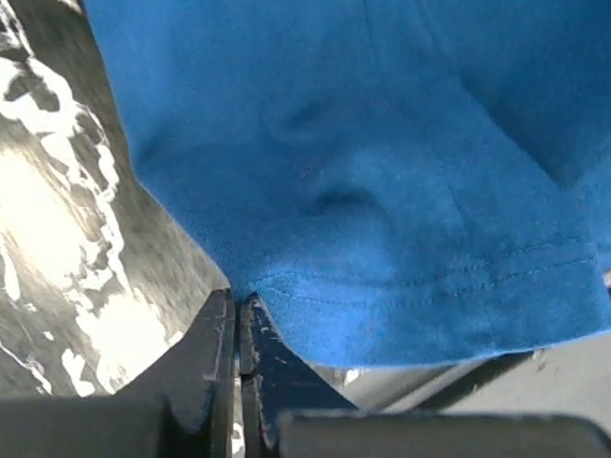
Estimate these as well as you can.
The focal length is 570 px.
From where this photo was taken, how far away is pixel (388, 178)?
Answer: 205 mm
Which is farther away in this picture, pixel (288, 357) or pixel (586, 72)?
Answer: Pixel (586, 72)
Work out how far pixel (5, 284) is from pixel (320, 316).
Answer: 132 mm
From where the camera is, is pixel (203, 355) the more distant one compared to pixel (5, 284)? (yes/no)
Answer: No
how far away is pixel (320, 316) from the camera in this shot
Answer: 165 mm
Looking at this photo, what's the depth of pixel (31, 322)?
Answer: 221 mm
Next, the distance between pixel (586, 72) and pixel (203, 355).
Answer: 179 mm
